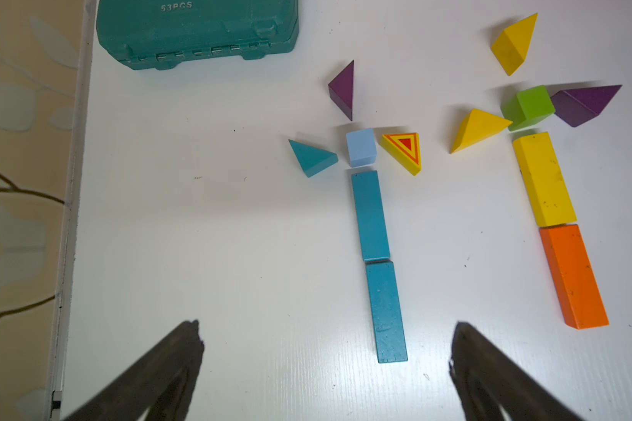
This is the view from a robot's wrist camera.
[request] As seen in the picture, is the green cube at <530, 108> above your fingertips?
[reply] Yes.
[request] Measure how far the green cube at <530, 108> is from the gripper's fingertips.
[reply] I'd put it at 29.7 cm.
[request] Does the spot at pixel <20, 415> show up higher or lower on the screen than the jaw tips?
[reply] The spot at pixel <20, 415> is lower in the camera image.
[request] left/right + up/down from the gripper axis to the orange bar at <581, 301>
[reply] It's 24.2 cm right and 11.0 cm down in the gripper's frame.
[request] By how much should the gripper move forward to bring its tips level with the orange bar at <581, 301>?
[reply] Still 11.0 cm.
